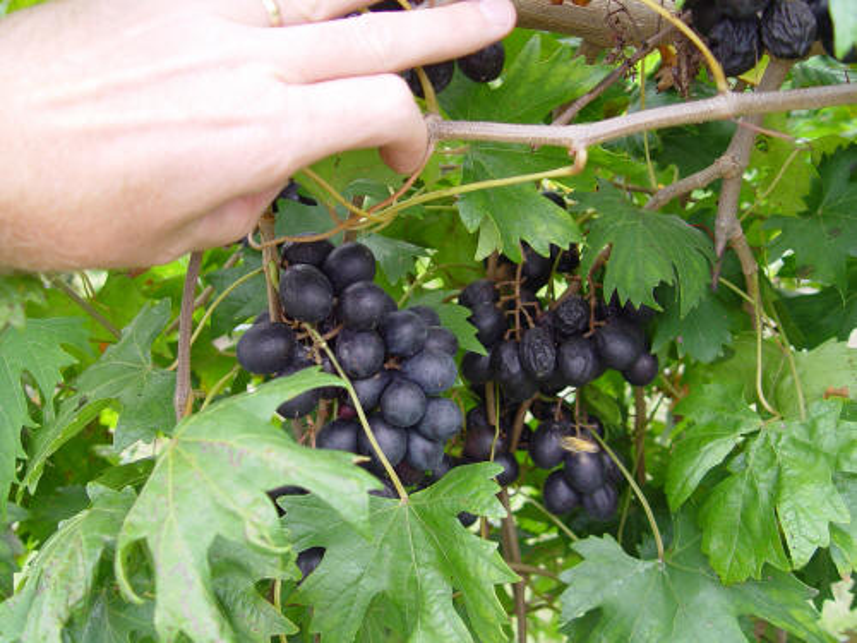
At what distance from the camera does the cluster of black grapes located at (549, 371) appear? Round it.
49 cm.
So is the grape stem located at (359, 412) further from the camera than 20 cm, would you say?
Yes.
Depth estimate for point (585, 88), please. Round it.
45 cm.
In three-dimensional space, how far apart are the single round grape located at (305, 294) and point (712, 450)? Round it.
18 cm.
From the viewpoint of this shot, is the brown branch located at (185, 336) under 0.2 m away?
No.
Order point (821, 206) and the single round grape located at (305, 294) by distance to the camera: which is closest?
The single round grape located at (305, 294).
